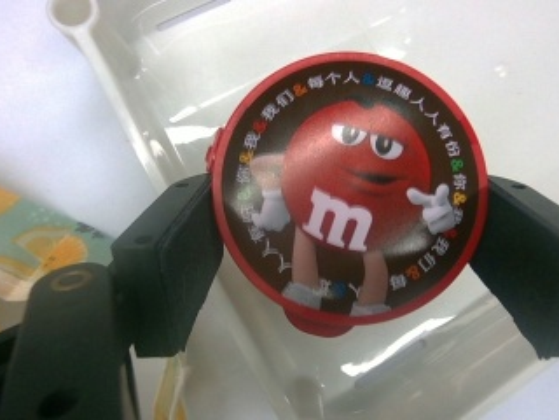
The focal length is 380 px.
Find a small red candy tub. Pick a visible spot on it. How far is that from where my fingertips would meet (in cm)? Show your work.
Where the fingertips would meet: pixel (353, 217), depth ≈ 11.2 cm
Small red candy tub: pixel (346, 188), depth ≈ 9.0 cm
Ahead = object depth - fingertip depth = 9.0 - 11.2 = -2.2 cm
Right of the fingertips ≈ -0.4 cm
Down from the fingertips ≈ -0.7 cm
Distance = √(ahead² + right² + down²) = √((-2.2)² + (-0.4)² + (-0.7)²) = 2.3 cm
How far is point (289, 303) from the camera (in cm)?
8.8
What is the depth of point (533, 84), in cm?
18.5
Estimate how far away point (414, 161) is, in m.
0.091
